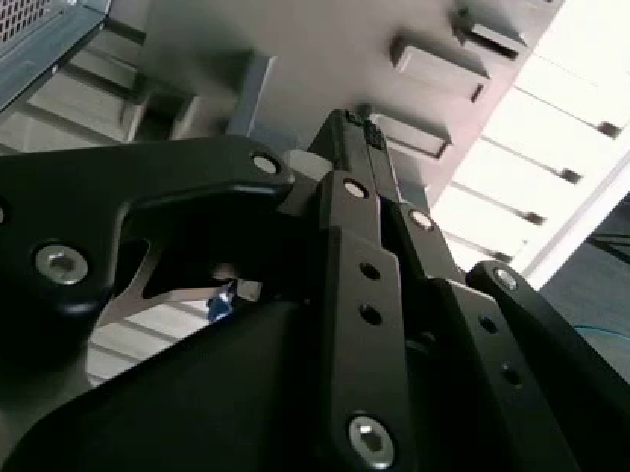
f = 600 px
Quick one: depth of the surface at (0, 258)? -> 7.0 cm
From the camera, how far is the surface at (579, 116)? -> 38.5 cm
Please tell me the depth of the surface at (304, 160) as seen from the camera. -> 13.6 cm
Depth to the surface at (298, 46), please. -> 35.4 cm
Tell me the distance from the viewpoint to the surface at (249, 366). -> 7.7 cm
